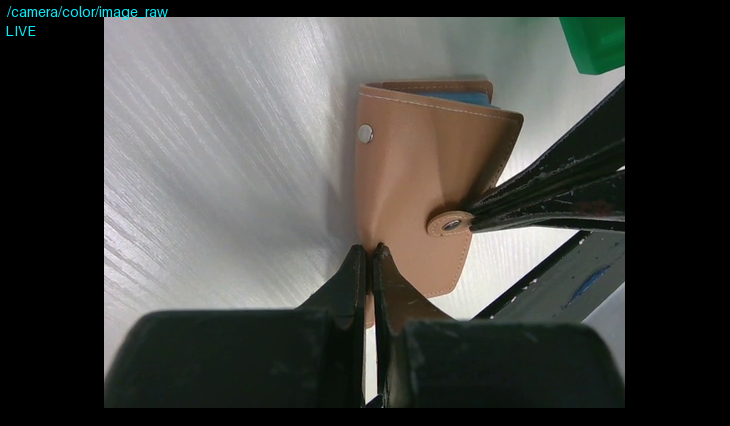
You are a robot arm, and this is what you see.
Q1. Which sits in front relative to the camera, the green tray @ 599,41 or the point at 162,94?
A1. point at 162,94

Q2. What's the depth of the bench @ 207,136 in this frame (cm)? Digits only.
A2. 10.7

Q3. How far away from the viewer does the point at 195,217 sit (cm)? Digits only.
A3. 11.6

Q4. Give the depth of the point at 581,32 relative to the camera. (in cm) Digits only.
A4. 12.6

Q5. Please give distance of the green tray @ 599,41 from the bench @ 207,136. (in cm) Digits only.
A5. 15.2

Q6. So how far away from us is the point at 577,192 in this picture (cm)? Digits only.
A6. 10.9

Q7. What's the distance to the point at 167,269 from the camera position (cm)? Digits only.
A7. 11.9

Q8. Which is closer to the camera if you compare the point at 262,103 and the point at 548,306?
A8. point at 262,103

